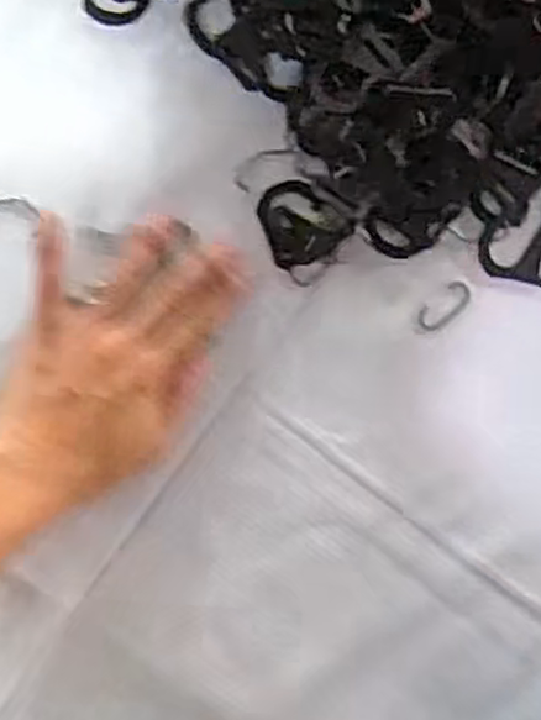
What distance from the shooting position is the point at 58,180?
18.26 inches

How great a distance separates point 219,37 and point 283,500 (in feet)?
0.798

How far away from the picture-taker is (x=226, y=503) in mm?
467

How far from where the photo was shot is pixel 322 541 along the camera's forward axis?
0.473 meters

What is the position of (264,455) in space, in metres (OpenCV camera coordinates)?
(-0.003, 0.049, 0.471)

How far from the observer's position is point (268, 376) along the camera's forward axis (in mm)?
473

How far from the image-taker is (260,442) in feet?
1.544

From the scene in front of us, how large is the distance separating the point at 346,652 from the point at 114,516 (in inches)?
5.49

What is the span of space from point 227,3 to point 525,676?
38.4 centimetres

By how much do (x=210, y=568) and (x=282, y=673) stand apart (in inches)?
2.57

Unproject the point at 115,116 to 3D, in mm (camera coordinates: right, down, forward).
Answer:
(-81, -126, 470)

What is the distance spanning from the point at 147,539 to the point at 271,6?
28.0 centimetres

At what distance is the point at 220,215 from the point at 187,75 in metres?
0.075

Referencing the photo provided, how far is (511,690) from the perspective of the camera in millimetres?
476

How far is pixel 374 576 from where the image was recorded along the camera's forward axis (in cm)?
47.4

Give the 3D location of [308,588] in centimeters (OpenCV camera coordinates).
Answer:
(1.9, 11.9, 47.0)

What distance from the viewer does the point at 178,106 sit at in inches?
18.67

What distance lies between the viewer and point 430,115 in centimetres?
47.6
